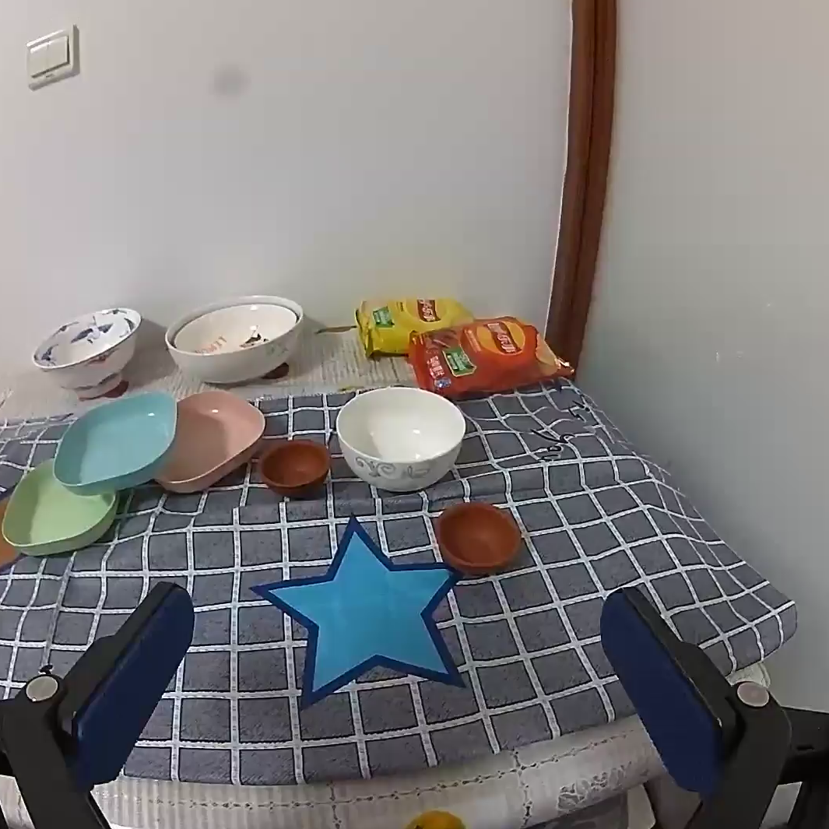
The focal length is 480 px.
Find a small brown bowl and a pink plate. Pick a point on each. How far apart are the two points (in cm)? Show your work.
Small brown bowl: pixel (476, 537), depth ~ 40.8 cm
Pink plate: pixel (217, 424), depth ~ 53.4 cm
Gap in the image plane ~ 29.9 cm
Depth gap = 53.4 - 40.8 = 12.6 cm
Distance = sqrt(gap in the image plane**2 + depth gap**2) = sqrt(29.9**2 + 12.6**2) = 32.4 cm
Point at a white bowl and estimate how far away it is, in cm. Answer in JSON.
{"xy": [398, 438], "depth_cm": 49.8}
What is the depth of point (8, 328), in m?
0.617
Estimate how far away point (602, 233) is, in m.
0.667
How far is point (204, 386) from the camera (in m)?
0.618
